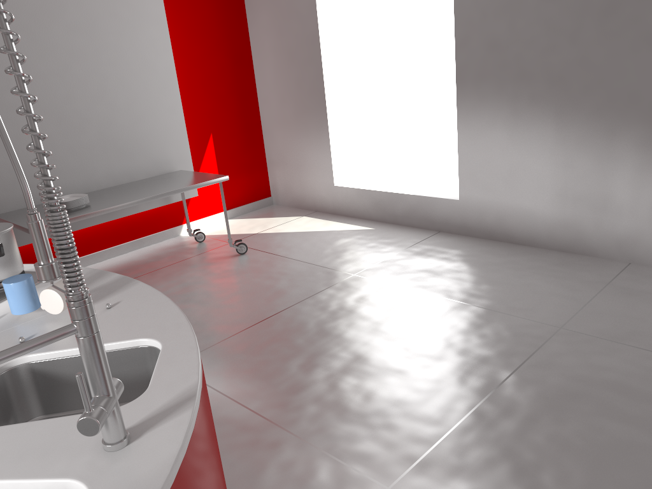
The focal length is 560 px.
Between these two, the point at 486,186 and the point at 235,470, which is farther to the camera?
the point at 486,186

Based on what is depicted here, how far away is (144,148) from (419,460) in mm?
3638

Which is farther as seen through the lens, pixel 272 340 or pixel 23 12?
pixel 23 12

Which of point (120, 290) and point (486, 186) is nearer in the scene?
point (120, 290)

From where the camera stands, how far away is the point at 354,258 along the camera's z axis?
4.40m

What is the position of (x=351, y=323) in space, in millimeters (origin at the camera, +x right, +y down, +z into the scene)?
(150, 471, 3357)

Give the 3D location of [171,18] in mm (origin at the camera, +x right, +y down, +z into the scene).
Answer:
(-1400, -2052, 5120)

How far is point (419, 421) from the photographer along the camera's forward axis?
2.42 metres

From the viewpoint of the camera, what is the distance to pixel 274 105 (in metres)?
5.80

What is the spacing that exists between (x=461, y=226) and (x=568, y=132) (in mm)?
1159

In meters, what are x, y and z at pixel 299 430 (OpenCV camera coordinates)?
(-0.11, 0.81, 2.45)

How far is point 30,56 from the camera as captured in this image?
4076mm

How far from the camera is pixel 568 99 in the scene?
3744mm

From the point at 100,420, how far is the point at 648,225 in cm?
365

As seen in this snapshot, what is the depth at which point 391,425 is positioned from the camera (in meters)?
2.42

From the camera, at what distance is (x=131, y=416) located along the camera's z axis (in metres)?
1.14

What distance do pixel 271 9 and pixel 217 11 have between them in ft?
1.72

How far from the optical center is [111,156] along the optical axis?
4618 mm

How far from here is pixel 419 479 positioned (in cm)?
210

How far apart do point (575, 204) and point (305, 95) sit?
272 centimetres

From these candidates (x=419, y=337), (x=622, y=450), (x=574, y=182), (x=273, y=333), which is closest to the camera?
(x=622, y=450)

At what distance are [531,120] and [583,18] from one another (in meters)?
0.71

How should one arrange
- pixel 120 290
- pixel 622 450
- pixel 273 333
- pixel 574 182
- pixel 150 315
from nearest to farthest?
pixel 150 315
pixel 120 290
pixel 622 450
pixel 273 333
pixel 574 182
